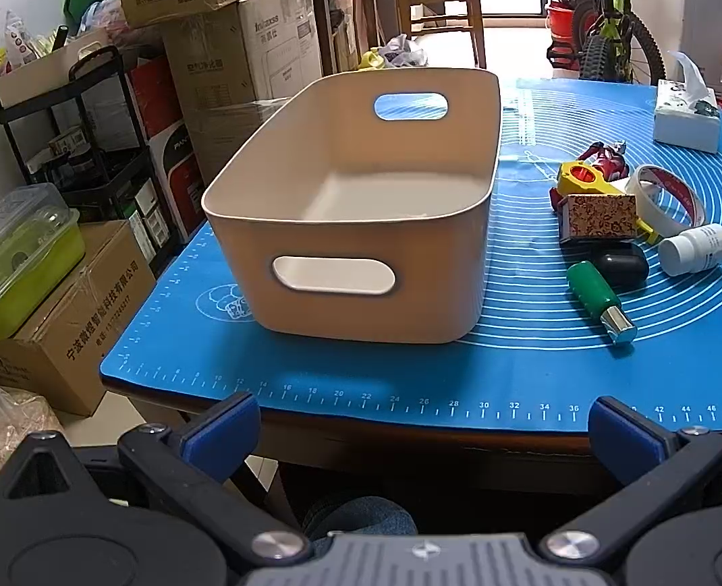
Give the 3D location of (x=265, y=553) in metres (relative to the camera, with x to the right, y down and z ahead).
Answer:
(-0.013, 0.034, 0.059)

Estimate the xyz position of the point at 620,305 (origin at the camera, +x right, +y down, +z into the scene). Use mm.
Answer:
(187, 10, 331)

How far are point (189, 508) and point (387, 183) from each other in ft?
1.613

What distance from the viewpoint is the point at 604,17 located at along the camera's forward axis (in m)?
0.992

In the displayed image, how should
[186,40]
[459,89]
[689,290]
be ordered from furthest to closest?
[186,40] → [459,89] → [689,290]

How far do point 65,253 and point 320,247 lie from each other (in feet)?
2.751

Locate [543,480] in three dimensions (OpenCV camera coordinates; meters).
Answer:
(0.117, 0.125, 0.300)

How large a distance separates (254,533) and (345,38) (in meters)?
1.834

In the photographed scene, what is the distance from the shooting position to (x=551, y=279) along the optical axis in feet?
1.271

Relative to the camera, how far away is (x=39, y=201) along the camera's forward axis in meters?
0.881

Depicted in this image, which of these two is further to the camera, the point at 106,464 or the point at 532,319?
the point at 532,319

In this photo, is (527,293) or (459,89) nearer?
(527,293)

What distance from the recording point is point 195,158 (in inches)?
51.36

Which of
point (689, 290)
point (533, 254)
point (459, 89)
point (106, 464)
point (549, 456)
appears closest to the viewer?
point (106, 464)

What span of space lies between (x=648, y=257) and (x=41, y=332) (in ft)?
3.116

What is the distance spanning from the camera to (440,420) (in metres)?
0.309

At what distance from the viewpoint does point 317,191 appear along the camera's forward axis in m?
0.523

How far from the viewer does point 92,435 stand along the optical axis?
88.6cm

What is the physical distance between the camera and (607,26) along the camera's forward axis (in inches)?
39.51

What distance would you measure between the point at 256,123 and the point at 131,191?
0.353 metres

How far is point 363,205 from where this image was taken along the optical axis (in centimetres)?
50.7

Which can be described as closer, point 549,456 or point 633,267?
point 549,456

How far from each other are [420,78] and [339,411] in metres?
0.354
